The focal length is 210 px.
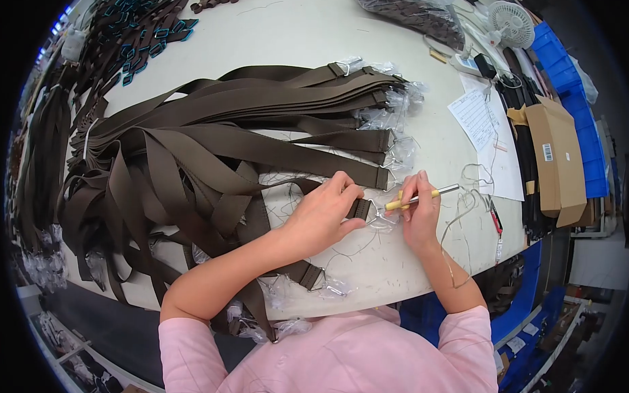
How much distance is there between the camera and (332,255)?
0.332 metres

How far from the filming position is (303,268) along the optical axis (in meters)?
0.323

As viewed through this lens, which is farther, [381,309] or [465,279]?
[381,309]

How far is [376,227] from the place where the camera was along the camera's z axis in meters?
0.339

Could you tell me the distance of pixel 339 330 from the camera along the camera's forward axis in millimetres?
300

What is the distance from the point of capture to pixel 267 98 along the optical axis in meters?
0.330

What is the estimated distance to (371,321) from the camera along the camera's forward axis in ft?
1.050

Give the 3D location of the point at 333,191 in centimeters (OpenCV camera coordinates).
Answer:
(2.5, -0.7, 28.1)

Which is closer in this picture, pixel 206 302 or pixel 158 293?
pixel 206 302

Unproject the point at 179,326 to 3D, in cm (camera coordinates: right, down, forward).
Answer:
(-18.4, 17.2, 19.4)

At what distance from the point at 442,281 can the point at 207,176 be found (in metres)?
0.415

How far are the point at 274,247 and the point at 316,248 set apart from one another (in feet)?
0.174

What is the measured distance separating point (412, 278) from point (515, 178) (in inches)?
18.54

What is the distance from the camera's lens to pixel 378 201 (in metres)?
0.344

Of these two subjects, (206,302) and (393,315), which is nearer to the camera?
(206,302)

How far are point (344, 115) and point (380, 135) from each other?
0.075m

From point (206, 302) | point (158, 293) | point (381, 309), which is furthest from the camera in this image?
point (381, 309)

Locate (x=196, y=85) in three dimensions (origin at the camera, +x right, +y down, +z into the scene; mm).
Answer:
(-241, -225, 327)

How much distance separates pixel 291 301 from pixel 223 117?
329mm

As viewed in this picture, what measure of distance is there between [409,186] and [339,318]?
26.1cm

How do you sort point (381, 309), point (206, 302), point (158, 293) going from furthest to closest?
point (381, 309) → point (158, 293) → point (206, 302)

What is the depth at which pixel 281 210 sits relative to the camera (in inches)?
13.23

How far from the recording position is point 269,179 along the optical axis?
0.341 meters
